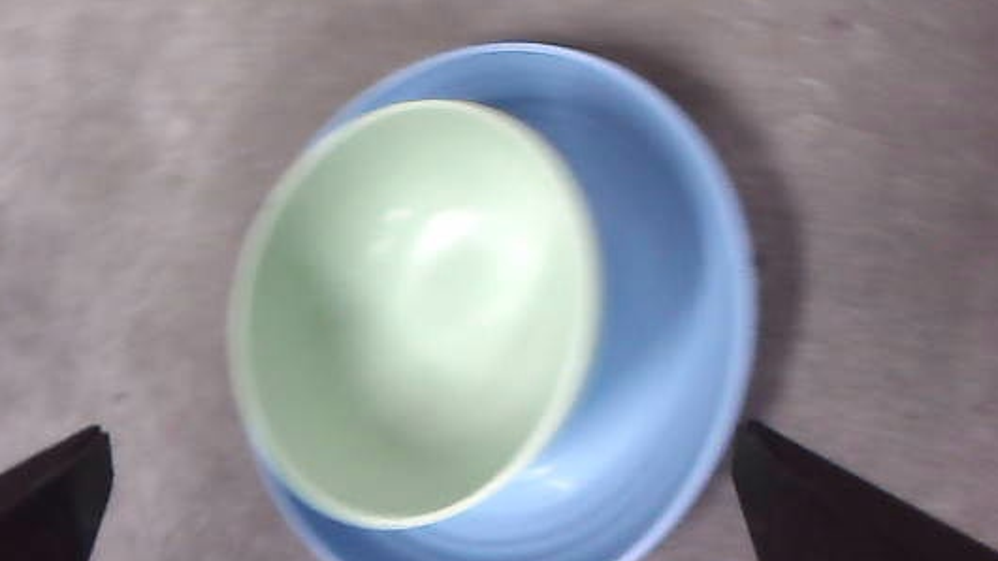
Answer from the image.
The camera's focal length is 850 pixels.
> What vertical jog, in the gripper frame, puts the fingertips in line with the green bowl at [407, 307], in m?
You'd move 0.072 metres down.
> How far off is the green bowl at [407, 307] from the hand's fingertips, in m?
Close to 0.214 metres.
